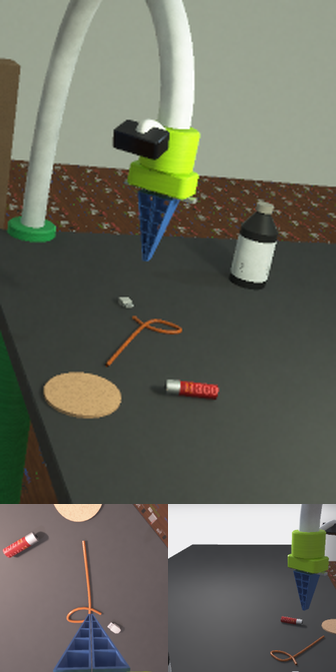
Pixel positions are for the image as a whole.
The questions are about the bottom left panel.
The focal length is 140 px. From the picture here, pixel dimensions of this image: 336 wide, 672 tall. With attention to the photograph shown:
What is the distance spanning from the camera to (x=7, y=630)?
332mm

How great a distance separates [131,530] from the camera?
0.861ft

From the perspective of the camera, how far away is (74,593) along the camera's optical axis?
11.89 inches

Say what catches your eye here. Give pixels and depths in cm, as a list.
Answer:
- plug (114, 628): 31.4 cm
- battery (21, 544): 25.8 cm

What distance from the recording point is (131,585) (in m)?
0.29

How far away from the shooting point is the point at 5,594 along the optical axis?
0.31 meters

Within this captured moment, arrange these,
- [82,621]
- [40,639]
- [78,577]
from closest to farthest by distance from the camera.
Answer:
1. [78,577]
2. [82,621]
3. [40,639]

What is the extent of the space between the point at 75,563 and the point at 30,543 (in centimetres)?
8.7

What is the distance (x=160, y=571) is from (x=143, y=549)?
0.192 feet

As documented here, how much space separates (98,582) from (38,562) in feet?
0.41

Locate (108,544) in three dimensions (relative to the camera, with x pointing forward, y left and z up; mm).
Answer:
(271, -47, 83)

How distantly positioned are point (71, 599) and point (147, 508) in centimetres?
107.7

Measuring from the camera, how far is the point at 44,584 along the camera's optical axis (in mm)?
298

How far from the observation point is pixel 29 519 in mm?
263

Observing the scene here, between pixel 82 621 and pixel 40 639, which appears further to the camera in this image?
pixel 40 639

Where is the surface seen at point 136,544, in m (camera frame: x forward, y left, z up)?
(0.269, -0.101, 0.085)

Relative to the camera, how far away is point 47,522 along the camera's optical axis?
0.862 ft
